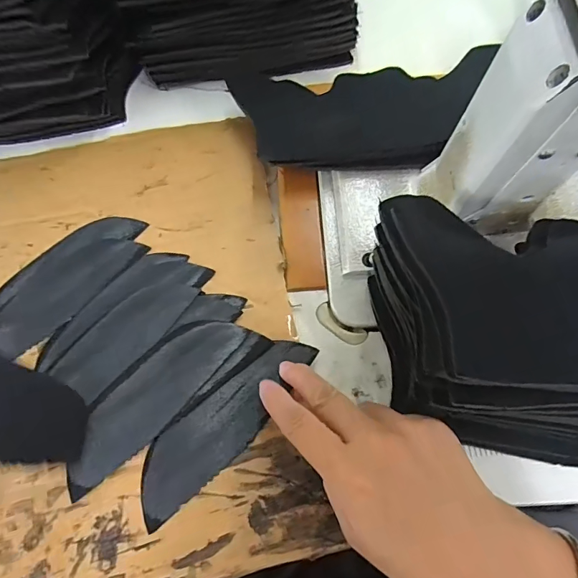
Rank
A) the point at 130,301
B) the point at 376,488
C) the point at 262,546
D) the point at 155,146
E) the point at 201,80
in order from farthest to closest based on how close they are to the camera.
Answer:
1. the point at 201,80
2. the point at 155,146
3. the point at 130,301
4. the point at 262,546
5. the point at 376,488

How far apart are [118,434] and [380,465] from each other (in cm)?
16.4

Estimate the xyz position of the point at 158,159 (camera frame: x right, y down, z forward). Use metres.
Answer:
(-0.116, -0.115, 0.367)

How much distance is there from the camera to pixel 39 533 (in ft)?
0.790

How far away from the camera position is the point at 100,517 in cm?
24.4

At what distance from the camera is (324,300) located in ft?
1.014

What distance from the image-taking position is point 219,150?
0.367m

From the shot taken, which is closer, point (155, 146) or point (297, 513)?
point (297, 513)

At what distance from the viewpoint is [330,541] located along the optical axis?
23.6 centimetres

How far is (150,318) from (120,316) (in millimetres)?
21

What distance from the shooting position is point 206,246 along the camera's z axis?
32.5 centimetres

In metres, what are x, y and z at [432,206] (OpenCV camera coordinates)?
(0.085, -0.048, 0.243)

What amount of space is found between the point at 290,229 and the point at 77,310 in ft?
0.558

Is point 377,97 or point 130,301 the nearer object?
point 130,301

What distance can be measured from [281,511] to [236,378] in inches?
3.32

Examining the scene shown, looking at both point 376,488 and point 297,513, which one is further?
point 297,513

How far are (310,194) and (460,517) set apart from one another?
24.1 centimetres

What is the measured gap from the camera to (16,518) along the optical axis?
244 millimetres

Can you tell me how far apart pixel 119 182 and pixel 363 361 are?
0.253m

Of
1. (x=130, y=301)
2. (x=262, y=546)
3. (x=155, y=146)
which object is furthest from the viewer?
(x=155, y=146)

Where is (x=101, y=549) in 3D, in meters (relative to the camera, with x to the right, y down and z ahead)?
(-0.107, 0.149, 0.236)

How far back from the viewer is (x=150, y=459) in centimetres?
25.7

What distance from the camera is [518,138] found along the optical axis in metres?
0.203
